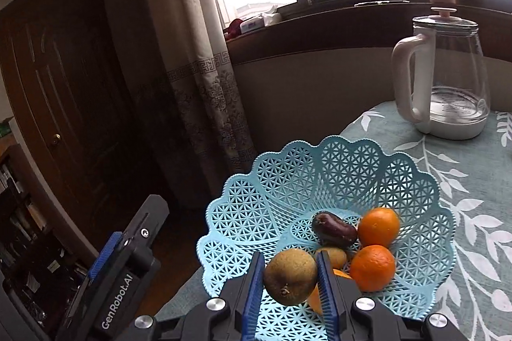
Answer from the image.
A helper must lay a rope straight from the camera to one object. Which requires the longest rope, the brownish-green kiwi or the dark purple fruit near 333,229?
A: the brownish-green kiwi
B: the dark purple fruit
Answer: B
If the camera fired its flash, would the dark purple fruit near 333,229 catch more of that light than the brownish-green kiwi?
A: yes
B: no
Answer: B
